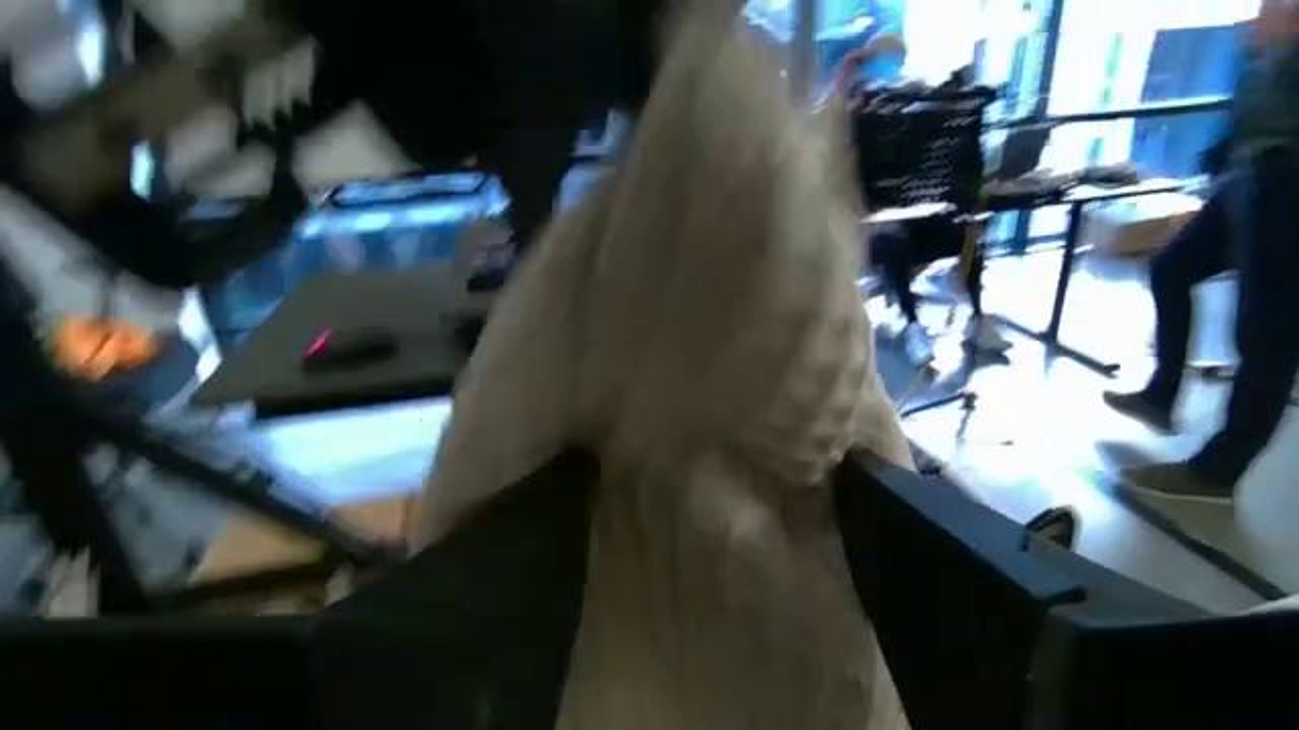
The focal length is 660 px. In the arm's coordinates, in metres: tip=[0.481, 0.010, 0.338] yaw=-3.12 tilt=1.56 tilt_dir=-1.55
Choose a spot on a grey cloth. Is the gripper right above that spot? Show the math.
Grey cloth: pixel (691, 386)
Where the gripper would land: (727, 478)
Gap right in the image ~ -0.005 m
Gap up in the image ~ -0.007 m, after correcting for the viewing angle (in raw pixels, the point is above the landing spot)
Image right, in the arm's axes = (cos(yaw), sin(yaw)) = (cos(-3.12), sin(-3.12)) = (-1.000, -0.022)
Image up, in the arm's axes = (-sin(yaw), cos(yaw)) = (0.022, -1.000)
Move = gap right * image right + gap up * image up = -0.005 * (-1.000, -0.022) + (-0.007) * (0.022, -1.000) = (0.005, 0.007) m
Target = tip + move = (0.481, 0.010) + (0.005, 0.007) = (0.486, 0.017) m
Distance to move = sqrt(0.005**2 + 0.007**2) = 0.009 m
Lined up (within 0.02 m)? 0.009 < 0.02, so yes
